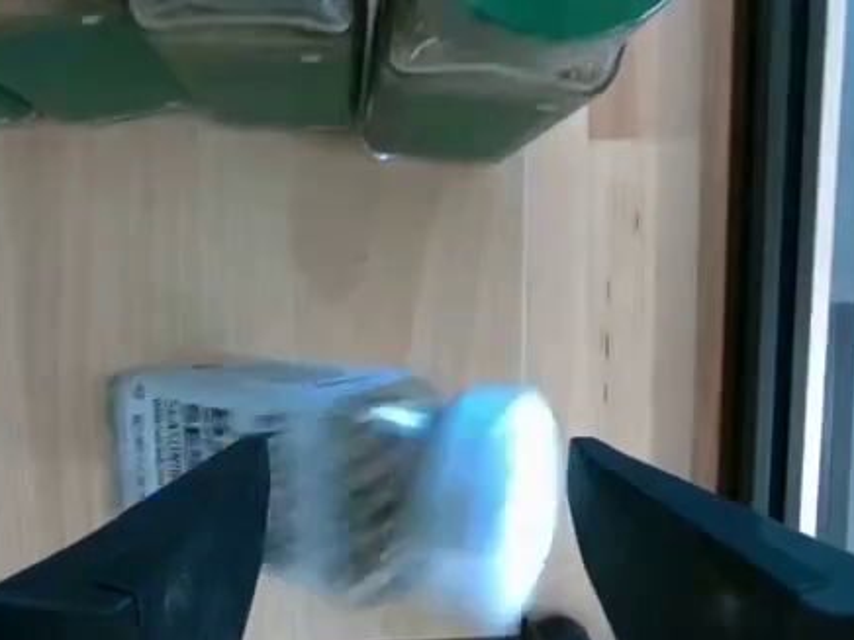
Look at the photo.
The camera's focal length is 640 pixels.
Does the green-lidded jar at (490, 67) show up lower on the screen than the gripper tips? no
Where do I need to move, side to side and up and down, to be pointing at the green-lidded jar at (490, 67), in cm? 1.0 cm to the right / 6.3 cm up
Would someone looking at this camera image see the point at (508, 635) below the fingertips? yes
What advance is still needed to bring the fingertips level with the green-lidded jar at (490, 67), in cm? 1.3 cm
